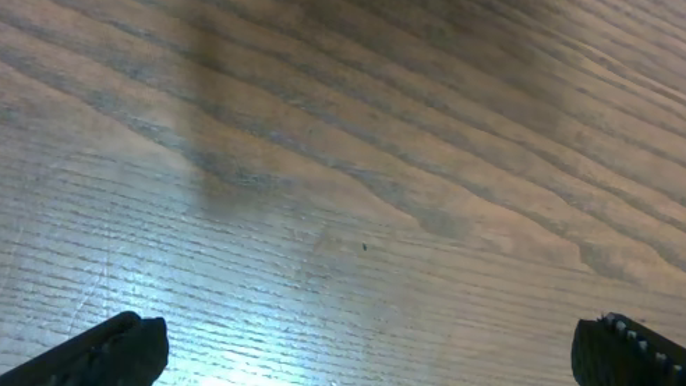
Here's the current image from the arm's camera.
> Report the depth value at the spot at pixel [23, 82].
About 157 mm
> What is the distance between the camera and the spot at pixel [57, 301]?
About 170 mm
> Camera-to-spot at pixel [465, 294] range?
About 197 mm
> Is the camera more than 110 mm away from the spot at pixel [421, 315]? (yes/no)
Yes
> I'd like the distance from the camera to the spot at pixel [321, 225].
About 182 mm
